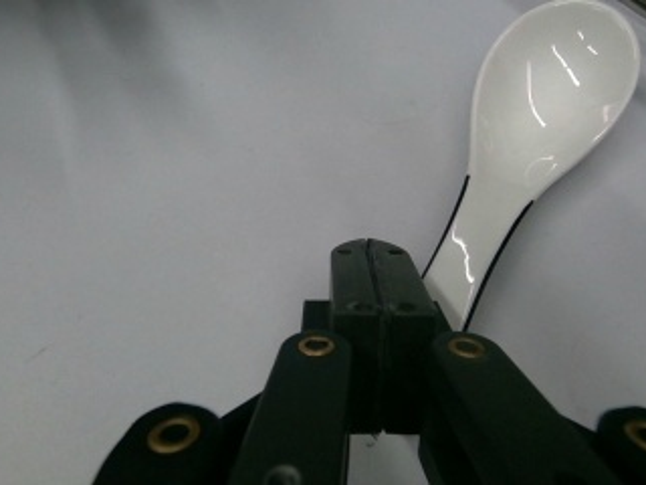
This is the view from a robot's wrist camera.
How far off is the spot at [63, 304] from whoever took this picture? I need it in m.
around 0.135 m
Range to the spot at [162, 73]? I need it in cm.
around 17.9 cm
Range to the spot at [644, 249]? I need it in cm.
around 11.8 cm
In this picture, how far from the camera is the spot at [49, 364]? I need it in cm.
around 12.6 cm
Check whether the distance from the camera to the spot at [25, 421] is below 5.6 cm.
no
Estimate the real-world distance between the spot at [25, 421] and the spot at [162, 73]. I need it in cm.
around 13.3 cm
